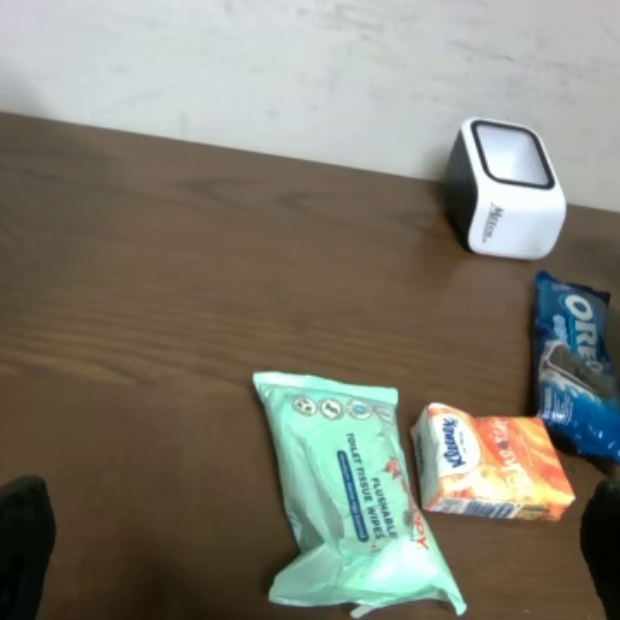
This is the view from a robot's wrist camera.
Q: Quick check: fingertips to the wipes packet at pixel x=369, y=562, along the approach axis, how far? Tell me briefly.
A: 90 mm ahead.
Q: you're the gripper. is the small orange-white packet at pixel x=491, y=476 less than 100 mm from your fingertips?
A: No.
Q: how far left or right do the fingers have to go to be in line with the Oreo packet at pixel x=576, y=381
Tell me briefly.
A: 166 mm to the right or so.
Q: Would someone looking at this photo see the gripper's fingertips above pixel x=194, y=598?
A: Yes.
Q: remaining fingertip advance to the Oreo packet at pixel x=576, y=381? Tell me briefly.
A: 227 mm in the pointing direction.
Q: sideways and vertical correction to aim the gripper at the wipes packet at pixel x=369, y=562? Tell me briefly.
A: Move 24 mm to the right and 122 mm down.
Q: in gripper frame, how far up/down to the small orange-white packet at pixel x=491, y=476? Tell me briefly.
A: Move the gripper 122 mm down.
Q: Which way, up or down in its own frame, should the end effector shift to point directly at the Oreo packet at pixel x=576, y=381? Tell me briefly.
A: It's down.
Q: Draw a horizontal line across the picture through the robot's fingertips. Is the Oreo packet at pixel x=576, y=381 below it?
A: No.
